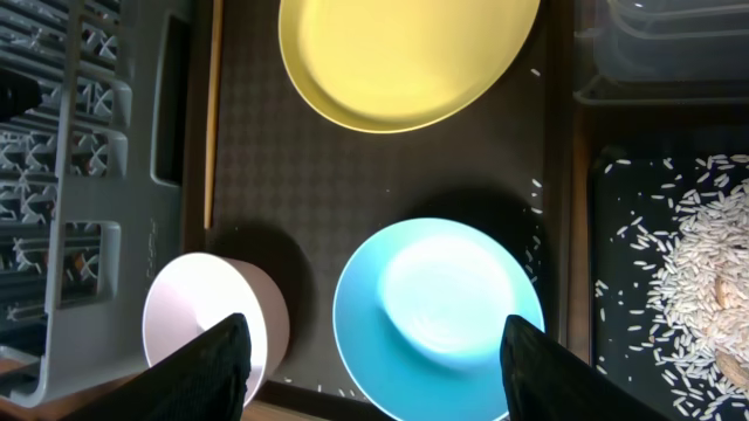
What translation, sideways and vertical only, points the jaws at the light blue bowl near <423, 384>?
3.3 cm to the right and 13.4 cm down
Which direction and how far sideways to align the fingertips with the black tray near <623, 188>?
14.6 cm to the right
how far ahead of the gripper tips is the light blue bowl along its axis
Roughly 10.4 cm
How far ahead along the tool axis is the black tray near <623, 188> from the TCP?
Roughly 13.4 cm
